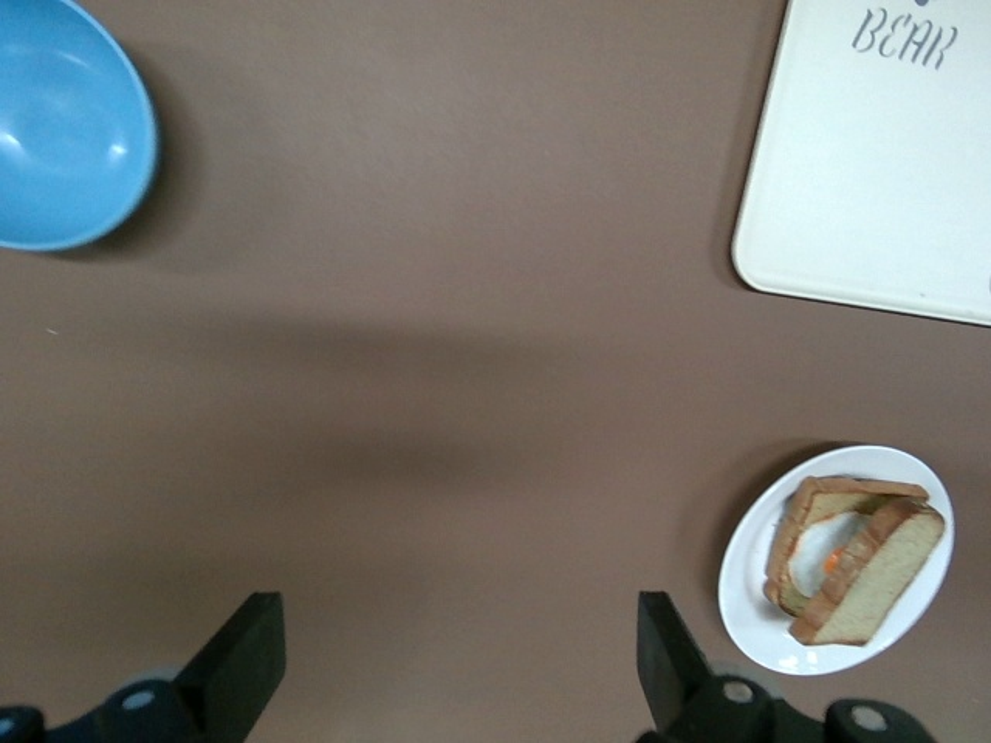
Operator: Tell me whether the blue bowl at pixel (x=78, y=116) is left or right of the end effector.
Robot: left
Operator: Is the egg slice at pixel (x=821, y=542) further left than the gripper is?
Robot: nope
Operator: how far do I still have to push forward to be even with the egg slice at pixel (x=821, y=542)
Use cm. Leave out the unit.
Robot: 32.2
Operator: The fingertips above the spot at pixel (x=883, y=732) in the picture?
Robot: yep
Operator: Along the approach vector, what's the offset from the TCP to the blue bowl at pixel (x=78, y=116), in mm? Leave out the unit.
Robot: 197
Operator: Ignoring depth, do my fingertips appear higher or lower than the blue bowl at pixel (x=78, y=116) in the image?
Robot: lower
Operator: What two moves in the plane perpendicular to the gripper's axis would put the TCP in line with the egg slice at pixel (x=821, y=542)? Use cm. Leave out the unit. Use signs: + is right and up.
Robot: 27.6, -10.2
